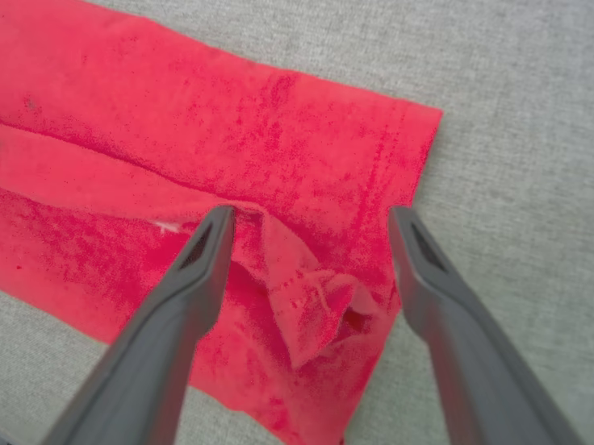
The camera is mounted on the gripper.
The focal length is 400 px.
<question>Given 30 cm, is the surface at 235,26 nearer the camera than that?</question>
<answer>yes</answer>
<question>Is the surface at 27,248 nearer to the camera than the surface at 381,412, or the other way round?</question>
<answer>the surface at 381,412</answer>
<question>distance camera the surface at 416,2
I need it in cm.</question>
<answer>14.9 cm</answer>
